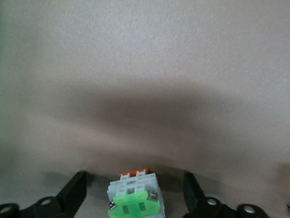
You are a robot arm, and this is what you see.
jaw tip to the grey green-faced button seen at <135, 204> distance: 4 centimeters.
